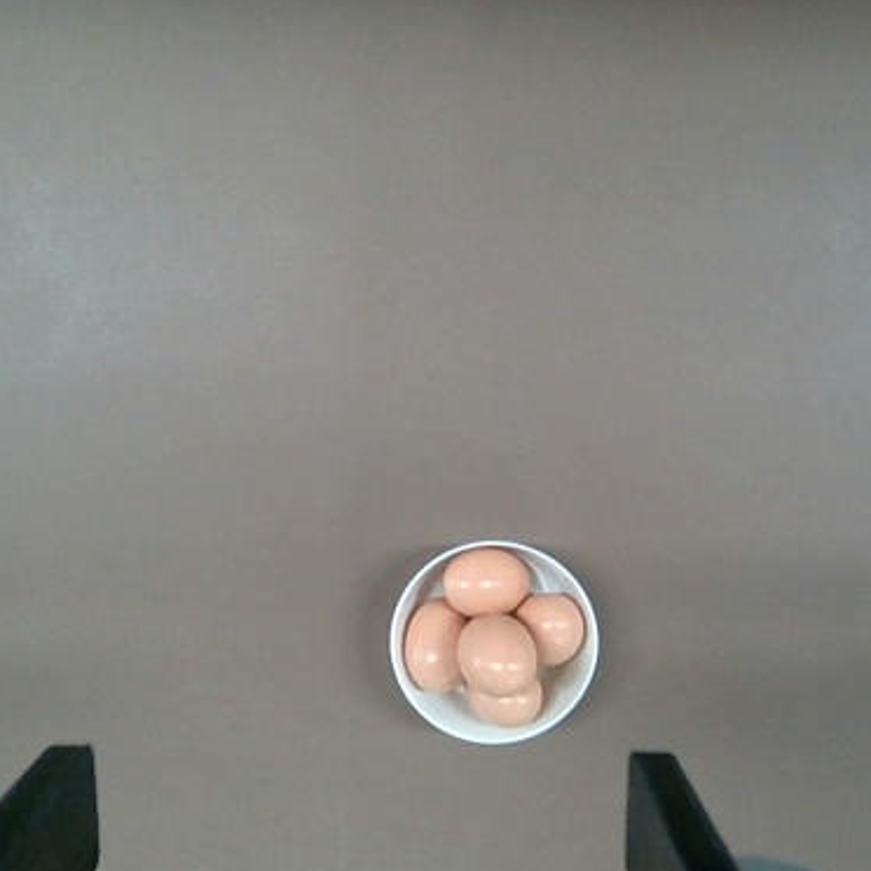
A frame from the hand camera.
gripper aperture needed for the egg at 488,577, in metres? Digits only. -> 0.049
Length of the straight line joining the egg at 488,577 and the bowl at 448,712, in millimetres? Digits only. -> 86
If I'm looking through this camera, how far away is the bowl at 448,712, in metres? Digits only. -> 0.529
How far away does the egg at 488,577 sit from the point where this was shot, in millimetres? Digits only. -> 515
